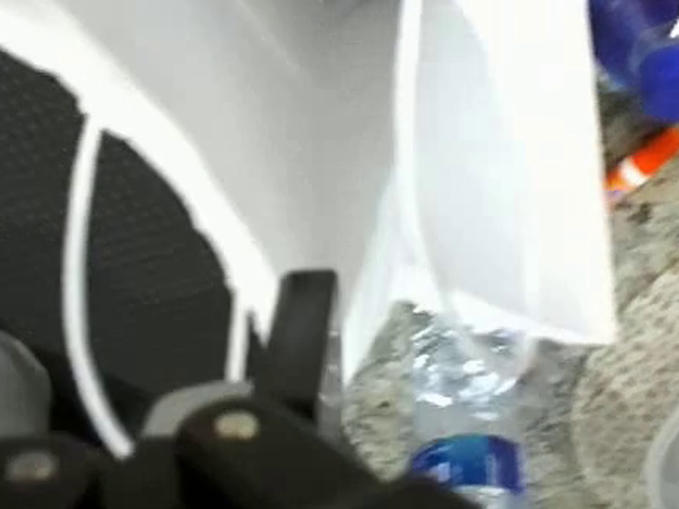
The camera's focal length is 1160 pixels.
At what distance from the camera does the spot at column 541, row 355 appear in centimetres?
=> 70.3 centimeters
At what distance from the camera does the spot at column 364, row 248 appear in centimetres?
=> 43.9 centimeters
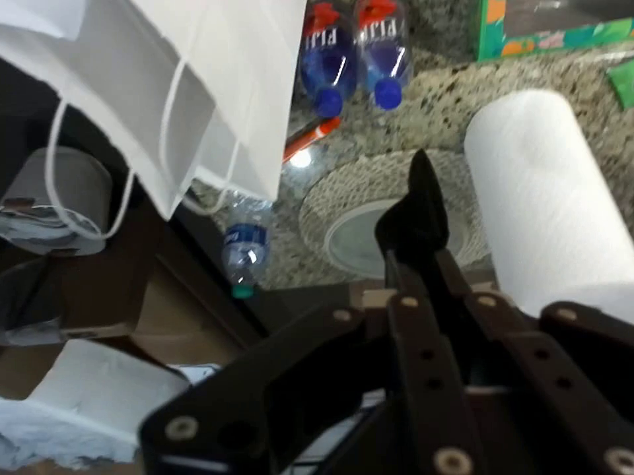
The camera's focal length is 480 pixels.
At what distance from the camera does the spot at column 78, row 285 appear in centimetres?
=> 208.3 centimeters
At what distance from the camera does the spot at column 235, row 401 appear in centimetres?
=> 9.2 centimeters
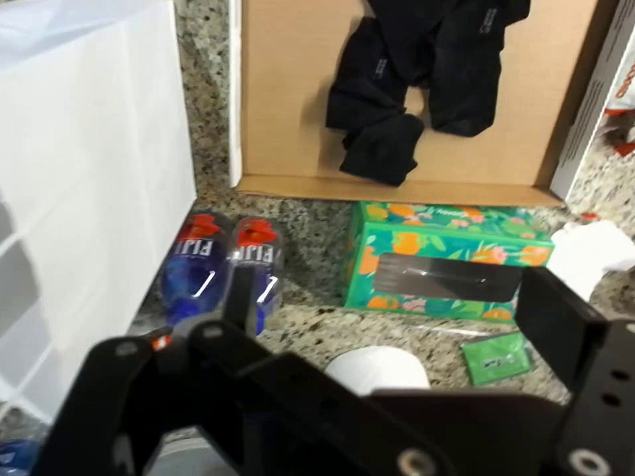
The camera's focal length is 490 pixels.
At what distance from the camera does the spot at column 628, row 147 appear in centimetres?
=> 59.6 centimeters
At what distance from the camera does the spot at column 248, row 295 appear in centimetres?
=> 13.6 centimeters
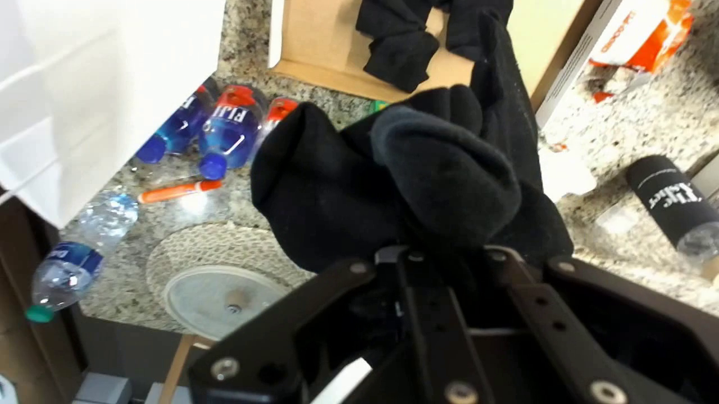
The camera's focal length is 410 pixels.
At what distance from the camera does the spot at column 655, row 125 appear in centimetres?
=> 63.1 centimeters
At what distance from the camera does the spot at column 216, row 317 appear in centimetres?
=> 79.8 centimeters
